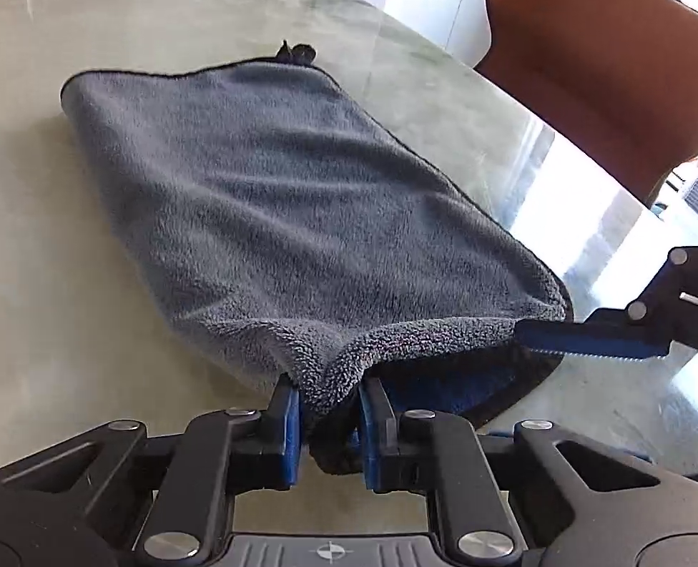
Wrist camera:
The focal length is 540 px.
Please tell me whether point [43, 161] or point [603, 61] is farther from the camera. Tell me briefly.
It would be point [603, 61].
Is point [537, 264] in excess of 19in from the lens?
No.
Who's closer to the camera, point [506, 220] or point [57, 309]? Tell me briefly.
The closer one is point [57, 309].
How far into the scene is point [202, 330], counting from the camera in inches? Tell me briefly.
Close to 6.8in.
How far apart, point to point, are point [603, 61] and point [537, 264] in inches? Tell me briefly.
About 24.4in.
